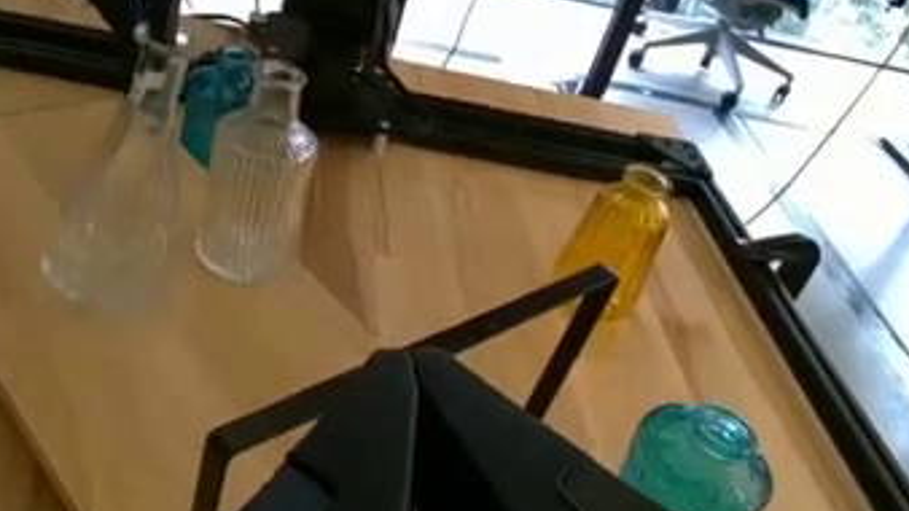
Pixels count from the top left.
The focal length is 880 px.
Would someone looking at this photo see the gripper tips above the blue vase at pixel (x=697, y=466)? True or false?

True

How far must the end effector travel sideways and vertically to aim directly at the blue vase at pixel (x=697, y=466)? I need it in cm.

17 right, 20 down

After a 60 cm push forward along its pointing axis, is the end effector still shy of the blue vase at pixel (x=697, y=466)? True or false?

False

